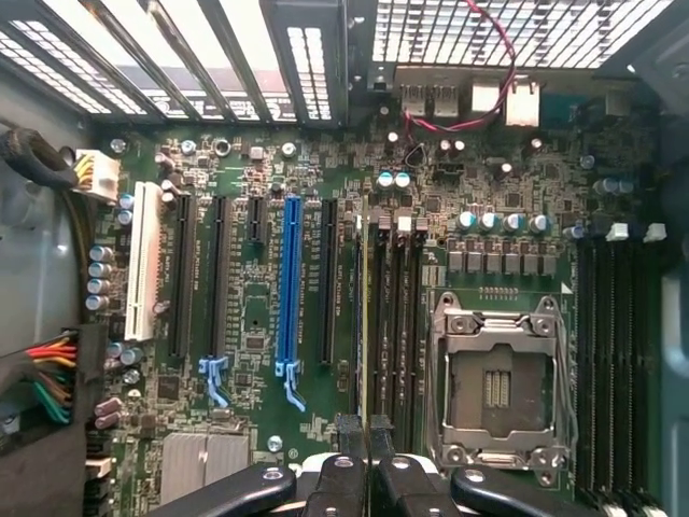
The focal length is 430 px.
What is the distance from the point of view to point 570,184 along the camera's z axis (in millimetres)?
240

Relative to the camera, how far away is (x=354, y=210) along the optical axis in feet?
0.79

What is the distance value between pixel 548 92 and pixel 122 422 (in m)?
0.30

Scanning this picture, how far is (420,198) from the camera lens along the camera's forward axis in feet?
0.79

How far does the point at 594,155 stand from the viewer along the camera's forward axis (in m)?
0.24

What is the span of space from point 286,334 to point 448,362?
8.9 cm

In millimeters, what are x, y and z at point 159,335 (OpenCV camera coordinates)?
(-104, 41, 238)

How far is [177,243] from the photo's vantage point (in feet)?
0.77

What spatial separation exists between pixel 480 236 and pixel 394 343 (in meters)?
0.08

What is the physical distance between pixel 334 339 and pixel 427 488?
0.15m

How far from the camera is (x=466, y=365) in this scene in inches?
9.10

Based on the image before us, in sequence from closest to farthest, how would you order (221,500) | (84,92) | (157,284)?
(221,500) → (84,92) → (157,284)

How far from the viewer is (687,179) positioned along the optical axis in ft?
0.72

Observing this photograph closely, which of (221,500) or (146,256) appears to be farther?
(146,256)

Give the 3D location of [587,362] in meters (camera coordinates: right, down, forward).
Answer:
(0.132, 0.054, 0.228)

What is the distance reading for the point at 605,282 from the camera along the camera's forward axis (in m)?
0.23

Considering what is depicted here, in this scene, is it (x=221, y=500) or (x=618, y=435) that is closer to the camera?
(x=221, y=500)

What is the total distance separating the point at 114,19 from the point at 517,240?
0.21 m

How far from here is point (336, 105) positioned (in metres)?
0.21

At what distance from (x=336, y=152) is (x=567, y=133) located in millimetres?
134

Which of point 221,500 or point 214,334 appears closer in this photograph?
point 221,500

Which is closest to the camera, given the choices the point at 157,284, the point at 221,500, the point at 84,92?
the point at 221,500

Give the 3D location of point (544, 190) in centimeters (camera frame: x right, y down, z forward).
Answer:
(11.4, -4.2, 24.0)
